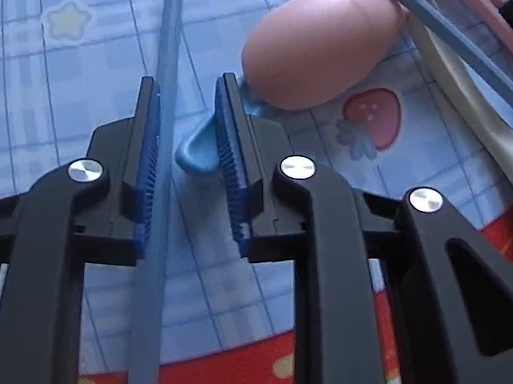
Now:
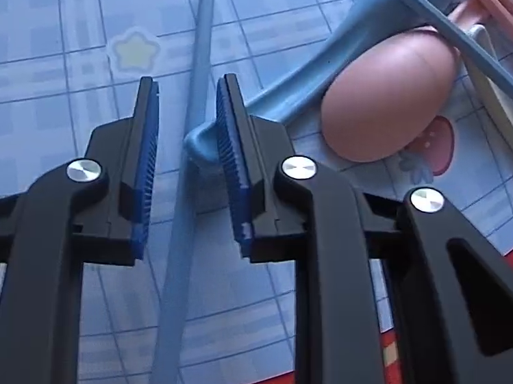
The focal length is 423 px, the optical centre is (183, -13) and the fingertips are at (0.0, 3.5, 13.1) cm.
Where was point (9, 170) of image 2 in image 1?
out of view
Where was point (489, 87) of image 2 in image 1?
[440, 61]
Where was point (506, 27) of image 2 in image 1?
out of view
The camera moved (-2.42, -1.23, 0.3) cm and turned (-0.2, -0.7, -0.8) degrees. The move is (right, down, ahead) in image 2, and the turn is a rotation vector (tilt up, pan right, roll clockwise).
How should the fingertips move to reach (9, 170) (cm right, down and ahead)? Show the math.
Same point in image 1: out of view, so can't triangulate
Depth: about 12.5 cm
Right of the camera: about -5.9 cm
Down from the camera: about 6.2 cm
Offset = (right, down, depth) - fingertips = (-5.9, 6.2, 12.5) - (0.0, 3.5, 13.1) = (-5.9, 2.7, -0.6) cm
Between the fingers? no
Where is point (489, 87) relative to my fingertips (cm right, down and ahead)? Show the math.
Same point in image 1: (440, 61)
Lens distortion: too large to triangulate
Depth: about 13.9 cm
Right of the camera: about 12.8 cm
Down from the camera: about 4.2 cm
Offset = (right, down, depth) - fingertips = (12.8, 4.2, 13.9) - (0.0, 3.5, 13.1) = (12.8, 0.7, 0.8) cm
Between the fingers? no
